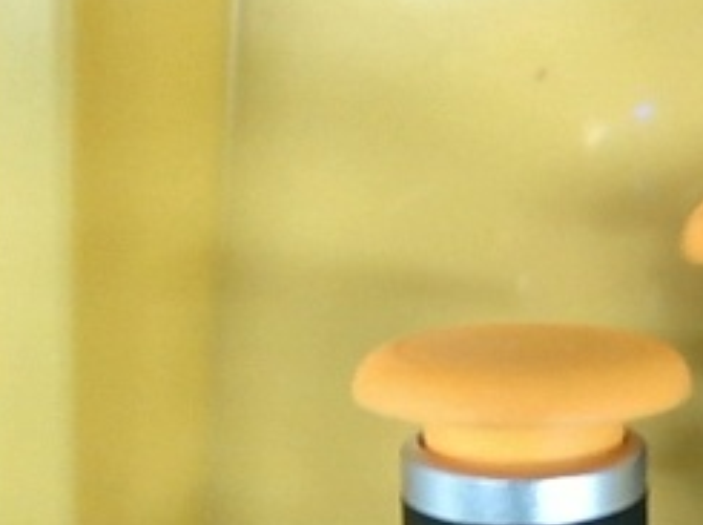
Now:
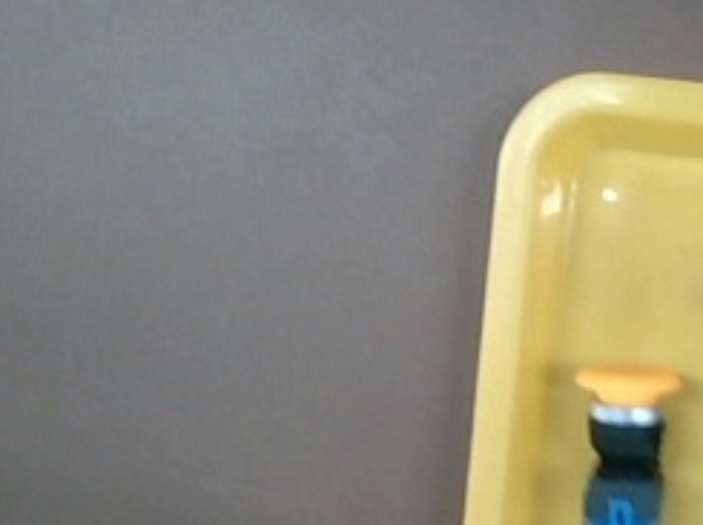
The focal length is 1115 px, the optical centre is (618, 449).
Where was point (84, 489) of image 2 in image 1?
out of view
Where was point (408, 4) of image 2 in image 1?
out of view
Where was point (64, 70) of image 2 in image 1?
out of view
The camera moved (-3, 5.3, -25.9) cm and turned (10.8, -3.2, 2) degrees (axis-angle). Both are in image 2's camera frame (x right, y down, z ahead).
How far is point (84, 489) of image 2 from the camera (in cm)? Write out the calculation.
In image 1: out of view, so can't triangulate
Estimated depth ≈ 46.9 cm
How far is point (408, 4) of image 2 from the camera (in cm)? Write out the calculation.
In image 1: out of view, so can't triangulate
Estimated depth ≈ 42.6 cm
